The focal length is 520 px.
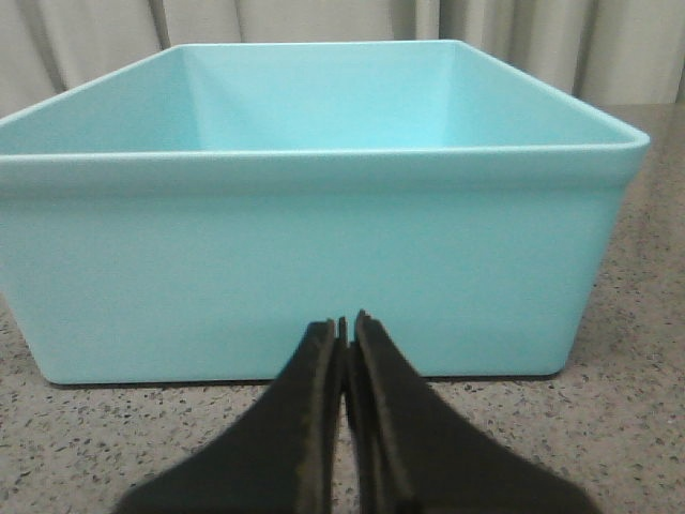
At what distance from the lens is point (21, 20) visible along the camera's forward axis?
0.610 meters

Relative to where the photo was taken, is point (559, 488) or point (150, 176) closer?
point (559, 488)

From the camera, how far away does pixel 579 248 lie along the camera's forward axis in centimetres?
18.7

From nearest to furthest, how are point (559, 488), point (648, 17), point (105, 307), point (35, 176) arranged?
point (559, 488) < point (35, 176) < point (105, 307) < point (648, 17)

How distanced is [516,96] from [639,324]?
133 mm

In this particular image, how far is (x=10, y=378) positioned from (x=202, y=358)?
0.088 m

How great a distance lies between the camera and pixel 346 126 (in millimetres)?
474

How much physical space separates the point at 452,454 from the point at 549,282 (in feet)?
0.466

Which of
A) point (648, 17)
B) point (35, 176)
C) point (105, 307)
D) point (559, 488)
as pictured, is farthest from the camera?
point (648, 17)

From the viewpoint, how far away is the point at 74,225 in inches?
7.04

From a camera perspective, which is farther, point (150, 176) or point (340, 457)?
point (340, 457)

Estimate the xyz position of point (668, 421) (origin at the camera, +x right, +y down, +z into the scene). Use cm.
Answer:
(12.1, 7.0, 19.7)

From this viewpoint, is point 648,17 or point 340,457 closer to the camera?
point 340,457

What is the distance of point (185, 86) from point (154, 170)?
0.299 metres

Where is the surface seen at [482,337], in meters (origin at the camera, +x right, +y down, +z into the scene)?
(0.055, 0.041, 0.207)

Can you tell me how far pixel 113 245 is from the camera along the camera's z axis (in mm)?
183

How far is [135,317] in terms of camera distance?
19.9cm

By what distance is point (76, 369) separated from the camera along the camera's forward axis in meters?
0.213

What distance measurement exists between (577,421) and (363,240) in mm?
106

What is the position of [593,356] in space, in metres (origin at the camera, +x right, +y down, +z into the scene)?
(0.109, 0.054, 0.231)

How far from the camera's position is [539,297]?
19.7 centimetres

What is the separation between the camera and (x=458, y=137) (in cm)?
41.6

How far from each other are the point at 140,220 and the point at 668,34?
0.698 m
